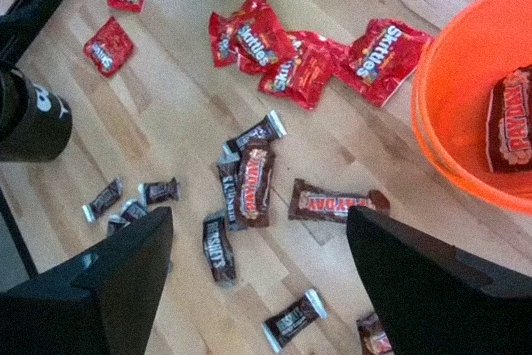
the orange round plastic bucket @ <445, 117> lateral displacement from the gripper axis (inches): right 7.1
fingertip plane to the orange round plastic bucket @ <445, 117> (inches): 8.2
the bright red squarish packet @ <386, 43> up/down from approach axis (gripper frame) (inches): up 2.1
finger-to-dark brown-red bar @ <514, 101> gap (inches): 10.9
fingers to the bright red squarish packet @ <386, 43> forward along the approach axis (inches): 10.1
